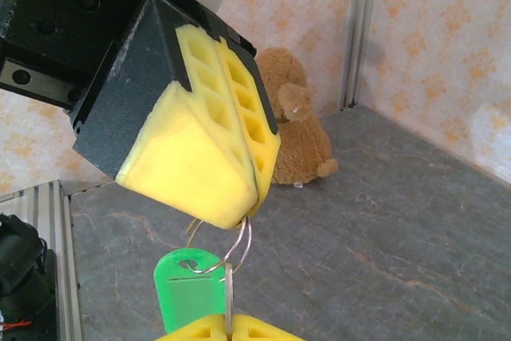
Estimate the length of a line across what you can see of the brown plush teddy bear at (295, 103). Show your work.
Physical size ≈ 22.0 cm
Endpoints: (289, 51), (306, 182)
Size in the image = √((306 - 289)² + (182 - 51)²) = 132 px
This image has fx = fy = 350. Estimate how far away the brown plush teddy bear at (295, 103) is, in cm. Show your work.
Depth = focal length × physical size / size in the image = 350 × 22.0 / 132 = 58.3 cm
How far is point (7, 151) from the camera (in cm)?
66.6
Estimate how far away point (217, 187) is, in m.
0.098
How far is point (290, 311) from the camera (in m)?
0.453
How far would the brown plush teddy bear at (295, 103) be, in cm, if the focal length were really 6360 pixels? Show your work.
Depth = focal length × physical size / size in the image = 6360 × 22.0 / 132 = 1060.0 cm
